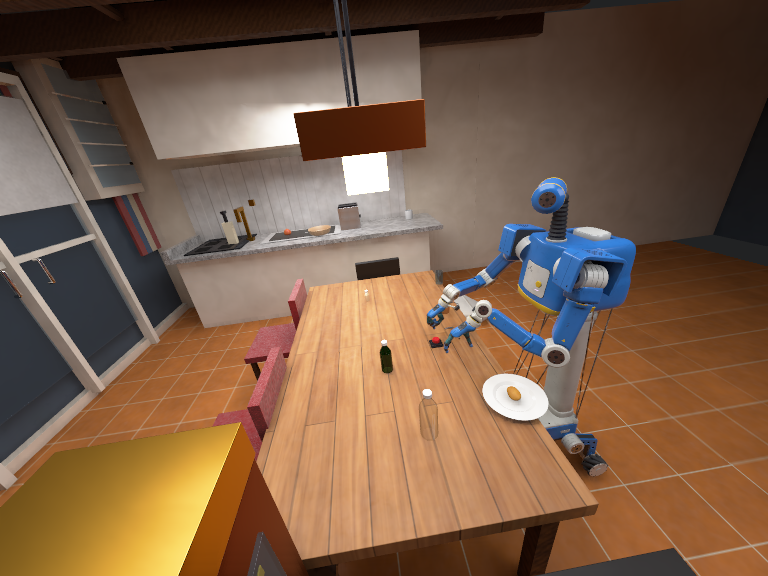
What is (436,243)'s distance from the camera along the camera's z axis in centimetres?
423.1

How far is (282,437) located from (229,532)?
0.744 metres

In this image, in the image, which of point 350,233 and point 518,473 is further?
point 350,233

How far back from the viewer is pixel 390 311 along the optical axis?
6.634ft

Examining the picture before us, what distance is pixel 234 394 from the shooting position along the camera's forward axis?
2.511 m

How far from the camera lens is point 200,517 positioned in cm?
42.5

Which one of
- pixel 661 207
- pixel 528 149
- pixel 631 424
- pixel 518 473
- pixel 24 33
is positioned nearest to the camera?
pixel 518 473

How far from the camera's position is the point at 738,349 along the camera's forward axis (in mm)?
2370

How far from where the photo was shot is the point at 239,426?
1.865 feet

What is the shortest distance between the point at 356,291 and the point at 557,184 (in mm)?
1628

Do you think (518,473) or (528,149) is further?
(528,149)

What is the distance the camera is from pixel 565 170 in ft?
13.073

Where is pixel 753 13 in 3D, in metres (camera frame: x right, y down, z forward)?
(4.456, -3.310, 3.439)

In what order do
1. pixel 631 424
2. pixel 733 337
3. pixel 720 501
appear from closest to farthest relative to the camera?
pixel 720 501 → pixel 631 424 → pixel 733 337

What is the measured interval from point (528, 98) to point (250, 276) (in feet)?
13.356

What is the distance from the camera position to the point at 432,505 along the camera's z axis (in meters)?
0.903

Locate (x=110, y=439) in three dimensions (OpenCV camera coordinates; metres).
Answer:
(-2.120, 1.174, 2.211)

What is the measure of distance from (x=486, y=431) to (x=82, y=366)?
3.376 meters

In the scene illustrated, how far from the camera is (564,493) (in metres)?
0.894

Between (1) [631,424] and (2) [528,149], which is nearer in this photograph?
(1) [631,424]

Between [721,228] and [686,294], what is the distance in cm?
264.7

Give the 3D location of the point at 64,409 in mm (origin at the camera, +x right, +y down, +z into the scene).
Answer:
(-2728, 1037, 2435)

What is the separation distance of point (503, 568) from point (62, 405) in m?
3.513
